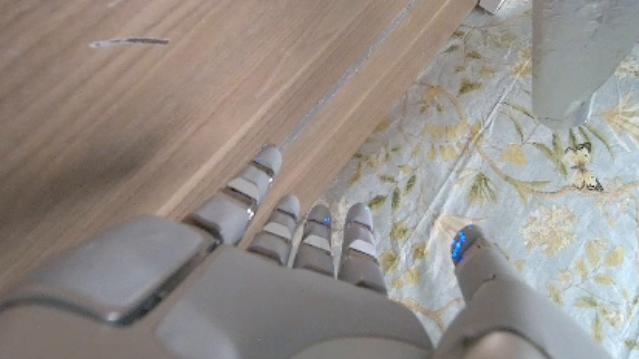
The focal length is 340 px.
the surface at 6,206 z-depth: 0.163m
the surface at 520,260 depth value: 0.518m
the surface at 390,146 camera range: 0.635m
